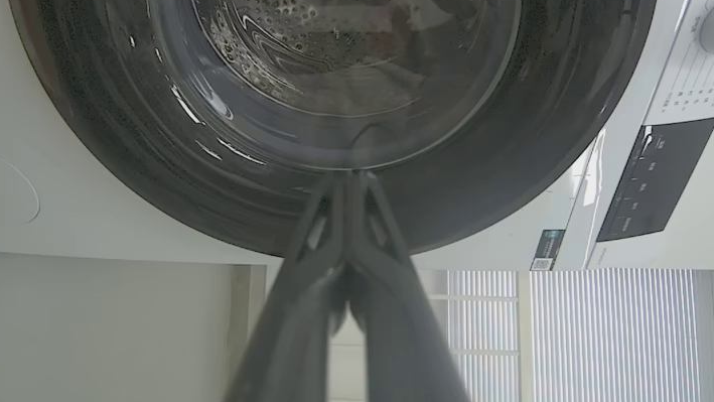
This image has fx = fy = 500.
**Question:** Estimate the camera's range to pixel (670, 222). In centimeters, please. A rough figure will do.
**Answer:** 53cm.

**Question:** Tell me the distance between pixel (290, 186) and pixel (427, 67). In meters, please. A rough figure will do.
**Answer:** 0.18m.

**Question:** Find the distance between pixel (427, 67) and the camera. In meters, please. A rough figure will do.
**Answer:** 0.45m.

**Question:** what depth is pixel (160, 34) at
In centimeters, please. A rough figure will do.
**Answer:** 41cm.

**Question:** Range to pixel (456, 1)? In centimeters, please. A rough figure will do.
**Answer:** 40cm.

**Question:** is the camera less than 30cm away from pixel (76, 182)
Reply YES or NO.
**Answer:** NO.

